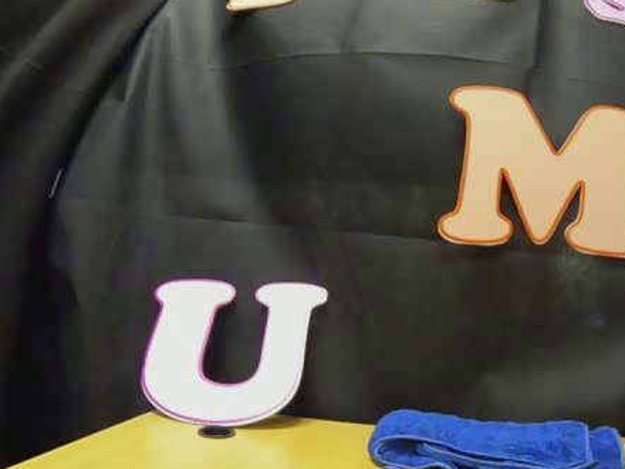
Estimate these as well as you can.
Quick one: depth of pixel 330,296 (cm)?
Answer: Around 77.5 cm.
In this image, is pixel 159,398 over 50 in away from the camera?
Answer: no
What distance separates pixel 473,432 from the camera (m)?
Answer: That's 0.518 m.
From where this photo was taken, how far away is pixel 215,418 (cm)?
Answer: Depth: 61.8 cm.
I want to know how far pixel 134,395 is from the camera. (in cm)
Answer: Looks like 74.6 cm.
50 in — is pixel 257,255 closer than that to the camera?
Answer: yes
